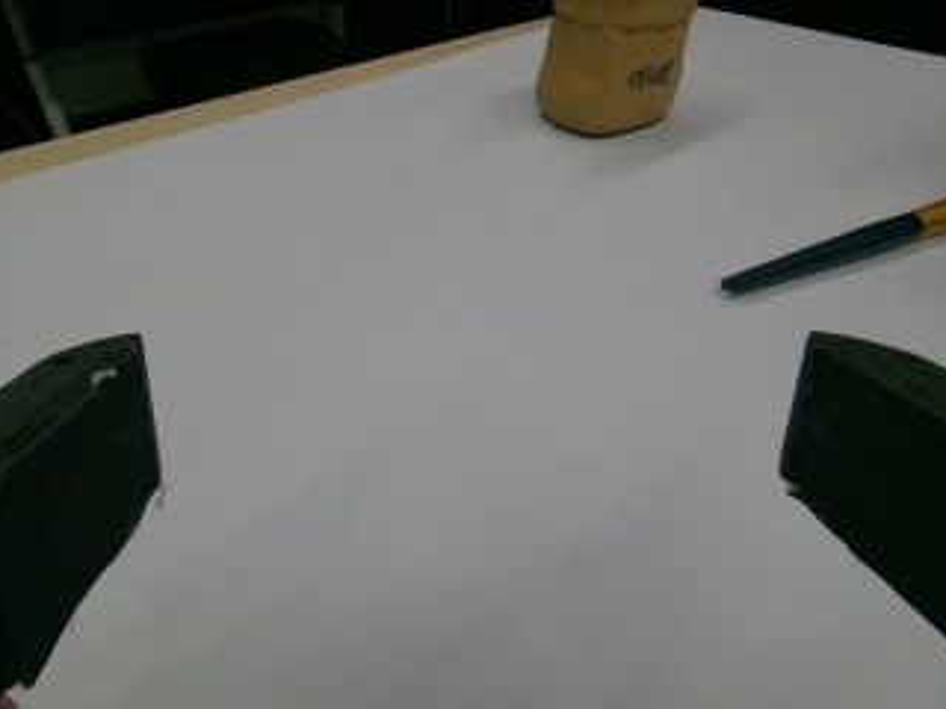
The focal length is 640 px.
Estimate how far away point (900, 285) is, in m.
0.26
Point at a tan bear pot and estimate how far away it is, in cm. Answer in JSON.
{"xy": [610, 72], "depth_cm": 35.0}
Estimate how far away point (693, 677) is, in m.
0.15
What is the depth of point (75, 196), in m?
0.34
